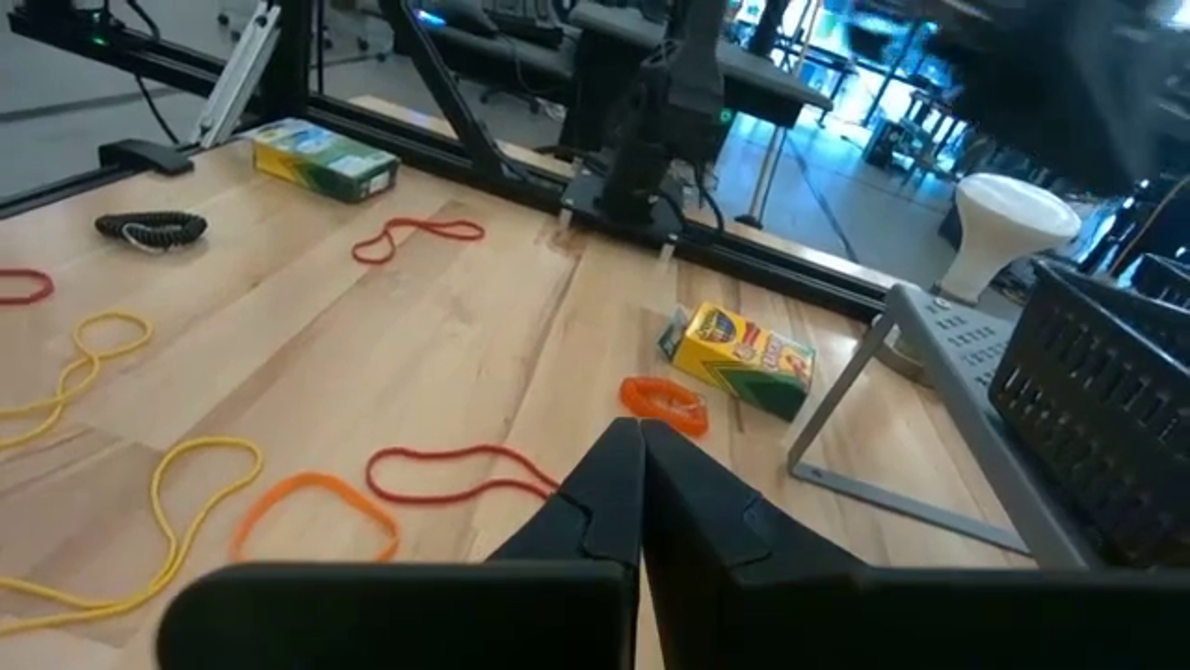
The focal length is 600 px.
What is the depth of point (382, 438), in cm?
30.9
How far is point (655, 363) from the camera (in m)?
0.445
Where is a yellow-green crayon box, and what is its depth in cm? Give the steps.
Pixel: (746, 360)
Endpoints: (670, 325), (807, 388)
Apparent size = √((807 − 670)² + (388 − 325)²) = 151 px
Actual size ≈ 11.3 cm
Distance from the camera = focal length × actual size / apparent size = 600 × 11.3 / 151 = 44.9 cm
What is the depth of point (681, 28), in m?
0.533
